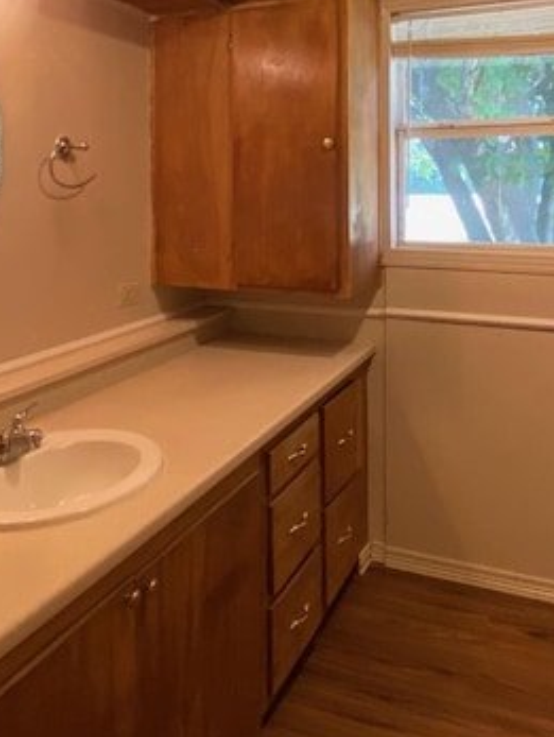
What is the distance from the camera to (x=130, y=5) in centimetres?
206

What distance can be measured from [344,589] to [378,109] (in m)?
1.75

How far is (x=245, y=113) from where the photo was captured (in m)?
2.20

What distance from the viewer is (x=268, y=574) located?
1967 mm

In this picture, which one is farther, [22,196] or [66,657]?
[22,196]

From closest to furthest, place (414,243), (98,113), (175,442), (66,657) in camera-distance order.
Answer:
(66,657)
(175,442)
(98,113)
(414,243)

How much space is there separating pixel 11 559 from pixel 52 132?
1.19 metres

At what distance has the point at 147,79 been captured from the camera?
224 centimetres

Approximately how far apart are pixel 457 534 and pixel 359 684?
70 centimetres

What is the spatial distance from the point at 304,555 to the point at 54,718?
107 cm

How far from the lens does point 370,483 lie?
113 inches

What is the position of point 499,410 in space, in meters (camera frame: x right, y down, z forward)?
(0.79, 0.10, 2.60)

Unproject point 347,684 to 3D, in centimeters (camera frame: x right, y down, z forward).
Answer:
(20, 86, 232)

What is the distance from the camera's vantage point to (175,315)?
255 centimetres

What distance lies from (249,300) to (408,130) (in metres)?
0.92

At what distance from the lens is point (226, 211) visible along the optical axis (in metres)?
2.31

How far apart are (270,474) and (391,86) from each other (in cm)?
151

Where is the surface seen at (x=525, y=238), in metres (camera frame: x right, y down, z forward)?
(0.90, -0.50, 2.47)

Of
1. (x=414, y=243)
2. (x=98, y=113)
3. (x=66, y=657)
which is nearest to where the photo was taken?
(x=66, y=657)

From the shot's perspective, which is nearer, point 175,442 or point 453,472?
point 175,442

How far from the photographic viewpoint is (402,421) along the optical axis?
9.00 ft

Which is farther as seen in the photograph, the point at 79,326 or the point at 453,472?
the point at 453,472

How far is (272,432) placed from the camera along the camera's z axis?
1826mm
